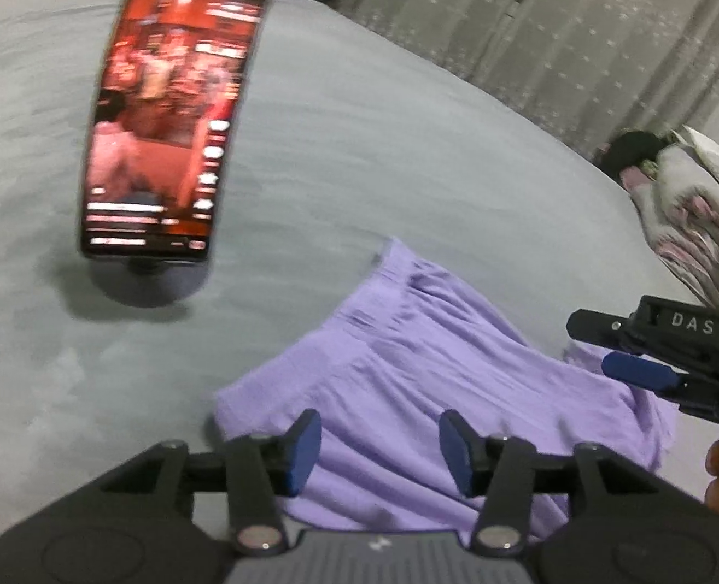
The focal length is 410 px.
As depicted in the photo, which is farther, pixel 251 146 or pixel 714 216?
pixel 714 216

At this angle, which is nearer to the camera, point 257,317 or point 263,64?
point 257,317

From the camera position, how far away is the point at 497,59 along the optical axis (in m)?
1.971

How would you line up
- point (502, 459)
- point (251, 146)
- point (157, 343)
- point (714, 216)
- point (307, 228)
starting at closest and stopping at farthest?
point (502, 459)
point (157, 343)
point (307, 228)
point (251, 146)
point (714, 216)

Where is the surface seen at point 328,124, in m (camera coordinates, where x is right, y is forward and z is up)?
(-0.041, 0.497, 0.217)

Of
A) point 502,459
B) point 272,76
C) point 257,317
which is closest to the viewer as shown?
point 502,459

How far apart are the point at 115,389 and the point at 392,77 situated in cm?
89.5

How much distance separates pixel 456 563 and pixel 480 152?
72.9 centimetres

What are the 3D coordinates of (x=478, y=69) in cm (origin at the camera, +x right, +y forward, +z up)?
(66.5, 204.4, 130.7)

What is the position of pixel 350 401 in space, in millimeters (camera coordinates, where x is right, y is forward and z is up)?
(-5, 216, -59)

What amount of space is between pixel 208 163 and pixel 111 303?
0.099m

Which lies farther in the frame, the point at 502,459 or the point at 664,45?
the point at 664,45

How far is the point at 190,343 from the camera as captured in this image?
0.213 meters

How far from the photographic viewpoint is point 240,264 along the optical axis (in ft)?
0.890

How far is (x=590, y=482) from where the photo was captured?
0.069 meters

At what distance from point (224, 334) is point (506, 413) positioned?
0.191 metres

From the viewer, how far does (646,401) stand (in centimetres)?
28.4

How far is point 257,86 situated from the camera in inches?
20.16

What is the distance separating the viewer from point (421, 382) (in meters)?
0.243

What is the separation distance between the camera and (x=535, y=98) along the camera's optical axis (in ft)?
6.599

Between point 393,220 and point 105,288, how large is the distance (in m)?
0.262

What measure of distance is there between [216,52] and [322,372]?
0.183m

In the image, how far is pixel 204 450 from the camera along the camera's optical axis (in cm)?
17.5
